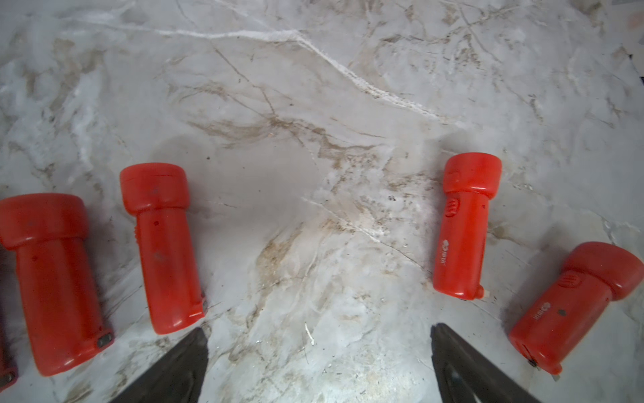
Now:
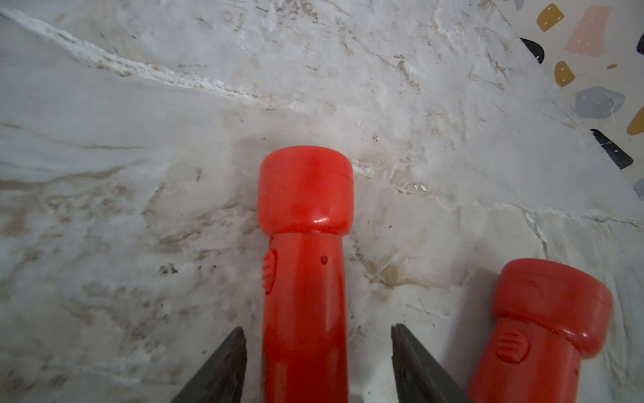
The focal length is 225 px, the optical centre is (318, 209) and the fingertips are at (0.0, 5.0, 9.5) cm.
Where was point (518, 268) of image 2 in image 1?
[587, 246]
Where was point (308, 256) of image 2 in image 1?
[475, 204]
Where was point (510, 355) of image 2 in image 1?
[566, 284]
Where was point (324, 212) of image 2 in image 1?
[486, 185]
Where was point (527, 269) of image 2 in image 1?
[593, 247]
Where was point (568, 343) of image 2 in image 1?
[607, 286]
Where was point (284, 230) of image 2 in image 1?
[464, 190]
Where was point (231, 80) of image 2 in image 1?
[425, 104]
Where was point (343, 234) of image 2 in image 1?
[490, 199]
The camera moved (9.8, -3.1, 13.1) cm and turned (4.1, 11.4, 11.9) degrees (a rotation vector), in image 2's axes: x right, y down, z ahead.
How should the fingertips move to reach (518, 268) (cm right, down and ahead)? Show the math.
In image 1: (587, 246)
Lens distortion: small
Corrected for the turn = (587, 246) rotated by (-4.1, -11.4, -11.9) degrees = (502, 212)
Disparity in y = 212 - 268 = -56 px
Pixels from centre = 212 - 209 = 3 px
Depth = (focal length * move down - pixels from centre * move ahead) / disparity = (225 * (-3.1) - 3 * 13.1) / (-56) = (-697.5 - 39.3) / (-56) = -736.8 / (-56) = 13.2 cm
Right of the camera ~ 11.8 cm
Down from the camera ~ 3.2 cm
Offset = (right, down, depth) - fingertips = (11.8, 3.2, 13.2) - (0.0, 5.0, 9.5) = (11.8, -1.8, 3.7) cm
Is that point where the fingertips would close? no
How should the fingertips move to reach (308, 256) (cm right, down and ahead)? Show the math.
In image 1: (475, 204)
Lens distortion: small
Corrected for the turn = (475, 204) rotated by (-4.1, -11.4, -11.9) degrees = (413, 195)
Disparity in x = 413 - 308 = 105 px
Pixels from centre = 413 - 318 = 95 px
Depth = (focal length * move right - pixels from centre * move ahead) / disparity = (225 * 9.8 - 95 * 13.1) / 105 = (2205 - 1244.5) / 105 = 960.5 / 105 = 9.1 cm
Right of the camera = (x - centre x) * depth / focal length = (308 - 318) * 9.1 / 225 = -0.4 cm
Down from the camera = (y - centre y) * depth / focal length = (256 - 209) * 9.1 / 225 = 1.9 cm
Offset = (right, down, depth) - fingertips = (-0.4, 1.9, 9.1) - (0.0, 5.0, 9.5) = (-0.4, -3.1, -0.4) cm
Is that point where the fingertips would close? no
